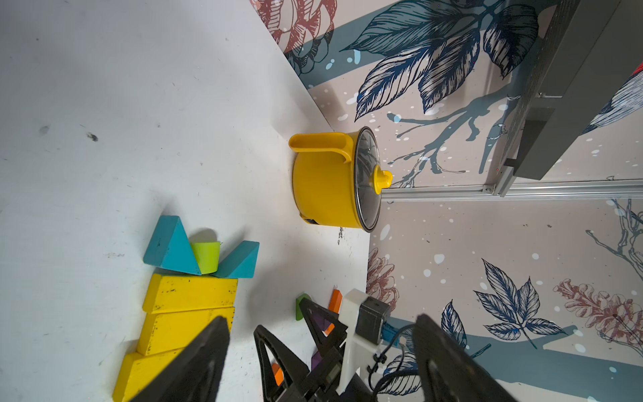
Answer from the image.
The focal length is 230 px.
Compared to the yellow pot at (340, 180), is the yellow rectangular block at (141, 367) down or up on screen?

down

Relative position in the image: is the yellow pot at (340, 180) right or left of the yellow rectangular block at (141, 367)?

right

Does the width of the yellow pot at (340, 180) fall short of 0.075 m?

nope

